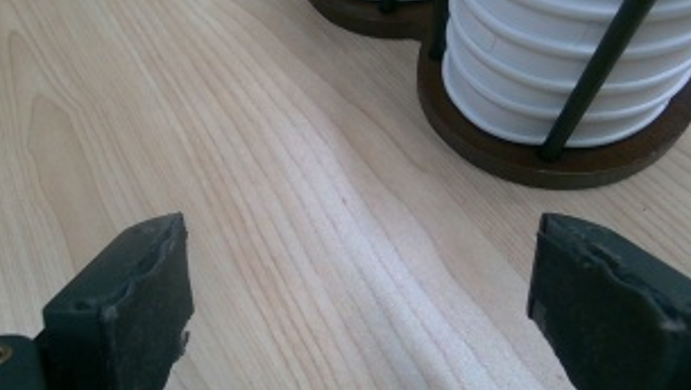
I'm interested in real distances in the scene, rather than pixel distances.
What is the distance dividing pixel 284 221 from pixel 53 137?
12.4 centimetres

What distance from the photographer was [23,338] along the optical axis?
2.50 inches

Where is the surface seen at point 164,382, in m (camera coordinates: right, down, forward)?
(-0.031, 0.032, 0.080)

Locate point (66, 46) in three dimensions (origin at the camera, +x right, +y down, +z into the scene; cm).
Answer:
(-14.9, -7.9, 25.8)

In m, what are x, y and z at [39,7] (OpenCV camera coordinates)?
(-0.177, -0.108, 0.279)

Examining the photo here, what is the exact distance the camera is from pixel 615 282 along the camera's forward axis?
0.075 meters

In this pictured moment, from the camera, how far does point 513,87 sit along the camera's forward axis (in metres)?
0.168

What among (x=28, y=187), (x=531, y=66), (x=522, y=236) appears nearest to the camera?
(x=531, y=66)

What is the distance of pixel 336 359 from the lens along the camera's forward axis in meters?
0.162

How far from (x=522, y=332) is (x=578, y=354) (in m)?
0.083

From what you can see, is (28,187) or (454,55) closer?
(454,55)

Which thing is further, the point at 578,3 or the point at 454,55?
the point at 454,55

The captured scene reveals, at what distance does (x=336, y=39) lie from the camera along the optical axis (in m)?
0.242

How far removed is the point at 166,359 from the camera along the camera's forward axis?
82mm

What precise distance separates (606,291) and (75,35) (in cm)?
28.2

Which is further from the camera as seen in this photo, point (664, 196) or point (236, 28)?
point (236, 28)

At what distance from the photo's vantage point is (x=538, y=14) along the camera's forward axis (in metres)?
0.143

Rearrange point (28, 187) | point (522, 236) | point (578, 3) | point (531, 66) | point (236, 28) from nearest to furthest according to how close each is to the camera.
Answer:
point (578, 3) → point (531, 66) → point (522, 236) → point (28, 187) → point (236, 28)

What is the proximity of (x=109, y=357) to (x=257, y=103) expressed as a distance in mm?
174

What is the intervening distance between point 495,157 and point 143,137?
15.1 cm

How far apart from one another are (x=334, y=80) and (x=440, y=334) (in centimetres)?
12.4

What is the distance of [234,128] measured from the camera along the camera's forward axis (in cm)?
21.8

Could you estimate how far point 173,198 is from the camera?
0.661ft
